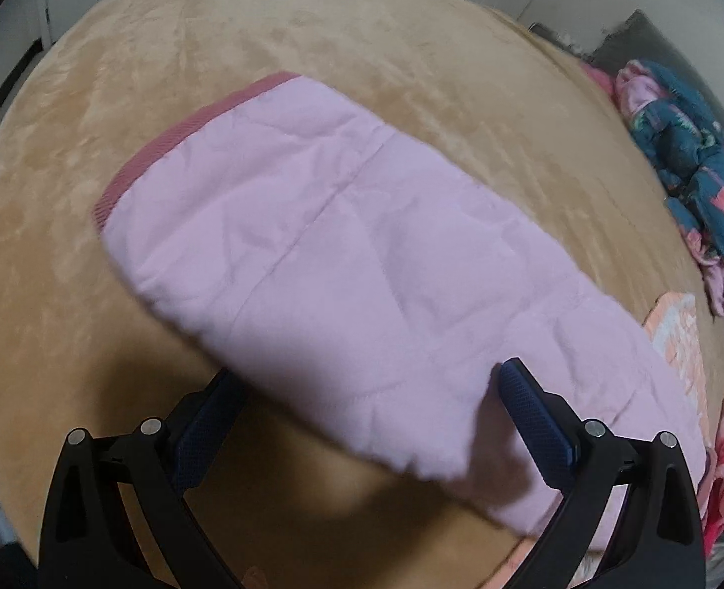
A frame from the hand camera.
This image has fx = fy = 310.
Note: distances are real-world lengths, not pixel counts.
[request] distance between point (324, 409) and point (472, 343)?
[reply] 6.4 cm
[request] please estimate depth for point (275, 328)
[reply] 10.4 cm
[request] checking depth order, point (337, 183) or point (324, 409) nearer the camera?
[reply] Point (324, 409)
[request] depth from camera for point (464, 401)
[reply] 11.1 cm
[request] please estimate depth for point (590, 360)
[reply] 13.3 cm
